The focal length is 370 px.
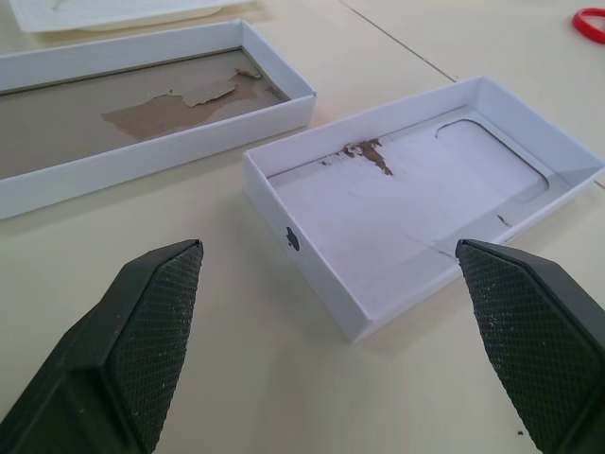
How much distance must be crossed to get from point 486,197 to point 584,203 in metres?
0.067

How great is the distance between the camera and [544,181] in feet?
0.763

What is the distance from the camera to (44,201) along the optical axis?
0.167 metres

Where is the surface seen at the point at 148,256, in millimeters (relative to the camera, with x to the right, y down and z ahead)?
(-33, 7, 81)

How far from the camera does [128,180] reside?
0.607ft

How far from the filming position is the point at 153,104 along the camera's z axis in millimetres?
223

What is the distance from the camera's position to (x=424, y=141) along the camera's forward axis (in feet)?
0.792

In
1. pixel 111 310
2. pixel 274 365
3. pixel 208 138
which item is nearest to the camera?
pixel 111 310

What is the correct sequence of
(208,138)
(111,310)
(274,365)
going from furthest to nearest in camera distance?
(208,138) > (274,365) > (111,310)

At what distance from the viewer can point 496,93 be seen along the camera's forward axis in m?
0.252

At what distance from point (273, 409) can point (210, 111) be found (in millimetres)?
170

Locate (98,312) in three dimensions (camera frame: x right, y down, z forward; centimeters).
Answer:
(-3.4, 1.5, 6.3)

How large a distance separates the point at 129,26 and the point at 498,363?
31.5cm

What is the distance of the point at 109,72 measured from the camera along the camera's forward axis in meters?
0.235

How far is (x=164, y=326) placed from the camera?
0.074 metres

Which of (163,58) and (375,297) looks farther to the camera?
(163,58)

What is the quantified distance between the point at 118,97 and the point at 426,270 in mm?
201

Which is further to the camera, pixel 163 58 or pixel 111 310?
pixel 163 58

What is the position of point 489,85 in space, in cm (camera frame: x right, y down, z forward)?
(13.0, -9.6, 25.4)

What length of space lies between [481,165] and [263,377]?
0.186 metres

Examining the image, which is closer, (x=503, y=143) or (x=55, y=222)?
(x=55, y=222)

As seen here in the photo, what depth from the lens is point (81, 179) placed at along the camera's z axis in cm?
16.9

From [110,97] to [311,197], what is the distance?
137 mm
